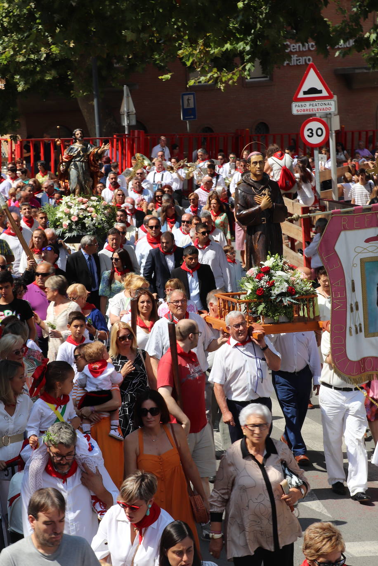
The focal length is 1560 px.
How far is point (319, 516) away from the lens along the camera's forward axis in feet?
45.5

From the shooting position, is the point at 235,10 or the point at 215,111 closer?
the point at 235,10

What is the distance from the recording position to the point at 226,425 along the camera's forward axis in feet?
50.9

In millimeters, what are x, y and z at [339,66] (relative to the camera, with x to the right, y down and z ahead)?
(6710, -9666, 69398)

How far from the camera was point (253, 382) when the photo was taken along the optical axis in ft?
46.1

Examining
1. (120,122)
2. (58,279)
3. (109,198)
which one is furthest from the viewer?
(120,122)

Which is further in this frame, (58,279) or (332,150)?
(332,150)

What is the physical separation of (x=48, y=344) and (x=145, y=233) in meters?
8.00

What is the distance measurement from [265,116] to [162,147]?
28177 mm

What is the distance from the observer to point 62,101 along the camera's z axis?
6242 cm

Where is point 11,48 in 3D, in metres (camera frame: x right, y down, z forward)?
(-5.39, -7.11, 47.29)

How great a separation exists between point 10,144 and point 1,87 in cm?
1822

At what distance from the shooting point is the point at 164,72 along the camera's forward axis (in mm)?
64484

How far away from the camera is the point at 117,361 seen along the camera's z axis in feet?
44.6

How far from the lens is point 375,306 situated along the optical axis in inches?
473

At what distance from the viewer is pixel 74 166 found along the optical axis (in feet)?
98.4

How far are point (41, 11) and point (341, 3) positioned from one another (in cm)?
5247

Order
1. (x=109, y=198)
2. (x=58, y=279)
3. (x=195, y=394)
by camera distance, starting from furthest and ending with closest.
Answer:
(x=109, y=198) → (x=58, y=279) → (x=195, y=394)

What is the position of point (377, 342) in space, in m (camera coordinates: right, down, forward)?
(1.45, 0.46, 12.01)

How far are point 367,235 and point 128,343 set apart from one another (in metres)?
2.62

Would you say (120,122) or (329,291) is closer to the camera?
(329,291)

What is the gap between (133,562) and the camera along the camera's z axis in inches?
363

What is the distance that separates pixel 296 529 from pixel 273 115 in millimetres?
58576
